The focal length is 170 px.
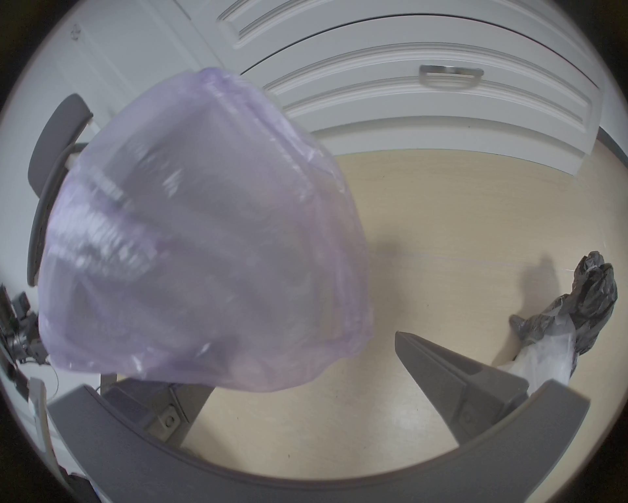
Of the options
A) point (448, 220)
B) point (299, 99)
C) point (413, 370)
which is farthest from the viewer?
point (299, 99)

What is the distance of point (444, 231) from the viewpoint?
0.687ft

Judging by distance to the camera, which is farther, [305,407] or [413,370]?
[305,407]

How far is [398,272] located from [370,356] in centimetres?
11.4

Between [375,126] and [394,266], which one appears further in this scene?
[375,126]

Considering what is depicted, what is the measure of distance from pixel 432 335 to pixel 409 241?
13.0 cm

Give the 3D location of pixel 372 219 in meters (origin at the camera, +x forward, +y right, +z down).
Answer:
(0.268, 0.096, -0.054)

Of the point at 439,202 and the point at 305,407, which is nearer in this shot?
the point at 305,407

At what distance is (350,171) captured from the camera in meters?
0.34

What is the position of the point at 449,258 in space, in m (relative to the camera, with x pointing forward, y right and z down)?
(0.192, 0.183, 0.009)

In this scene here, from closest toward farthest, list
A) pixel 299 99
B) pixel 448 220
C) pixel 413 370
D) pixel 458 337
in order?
pixel 413 370
pixel 458 337
pixel 448 220
pixel 299 99

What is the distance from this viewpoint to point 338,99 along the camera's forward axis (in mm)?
250

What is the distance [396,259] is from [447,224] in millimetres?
98

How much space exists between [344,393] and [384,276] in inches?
6.16

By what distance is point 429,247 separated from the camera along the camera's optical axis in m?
0.21

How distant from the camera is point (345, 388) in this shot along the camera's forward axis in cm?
16.6

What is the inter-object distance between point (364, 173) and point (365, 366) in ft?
1.10

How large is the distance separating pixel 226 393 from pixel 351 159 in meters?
0.52

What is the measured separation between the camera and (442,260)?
7.67 inches

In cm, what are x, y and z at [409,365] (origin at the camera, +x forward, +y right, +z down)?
(7.3, 5.1, 6.0)

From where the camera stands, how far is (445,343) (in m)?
0.15

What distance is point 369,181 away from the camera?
1.012ft

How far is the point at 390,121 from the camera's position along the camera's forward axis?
0.850 ft
